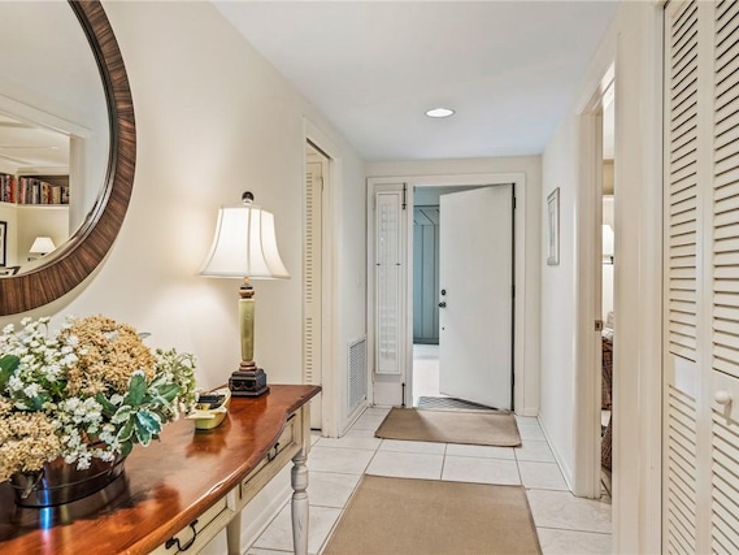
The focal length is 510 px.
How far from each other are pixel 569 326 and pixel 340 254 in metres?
1.72

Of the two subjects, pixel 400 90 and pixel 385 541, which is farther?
pixel 400 90

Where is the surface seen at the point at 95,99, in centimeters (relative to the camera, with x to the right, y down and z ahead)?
(-76, -49, 141)

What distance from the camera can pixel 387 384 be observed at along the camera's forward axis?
15.8ft

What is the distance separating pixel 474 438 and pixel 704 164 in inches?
116

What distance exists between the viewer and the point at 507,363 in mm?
4661

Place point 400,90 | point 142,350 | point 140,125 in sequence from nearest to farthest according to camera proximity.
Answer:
1. point 142,350
2. point 140,125
3. point 400,90

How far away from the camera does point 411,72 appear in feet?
8.73

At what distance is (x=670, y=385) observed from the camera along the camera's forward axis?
157cm

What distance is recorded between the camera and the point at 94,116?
1.40 m

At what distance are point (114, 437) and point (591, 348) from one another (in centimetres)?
248

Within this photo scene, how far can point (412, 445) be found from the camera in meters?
3.73

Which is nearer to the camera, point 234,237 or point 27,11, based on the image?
point 27,11

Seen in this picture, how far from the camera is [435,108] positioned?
10.6 ft

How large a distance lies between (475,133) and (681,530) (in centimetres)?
293

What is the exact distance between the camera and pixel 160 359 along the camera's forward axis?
112cm

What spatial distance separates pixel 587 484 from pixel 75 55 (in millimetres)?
2986

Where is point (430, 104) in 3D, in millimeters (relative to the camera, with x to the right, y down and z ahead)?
(377, -1065, 3162)

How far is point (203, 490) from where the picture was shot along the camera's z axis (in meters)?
1.02

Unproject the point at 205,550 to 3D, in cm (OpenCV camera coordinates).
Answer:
(-62, 103, 193)

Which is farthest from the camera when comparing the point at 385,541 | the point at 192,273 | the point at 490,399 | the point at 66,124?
the point at 490,399

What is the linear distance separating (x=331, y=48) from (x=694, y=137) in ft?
5.29

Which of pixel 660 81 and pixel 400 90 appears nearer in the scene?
pixel 660 81
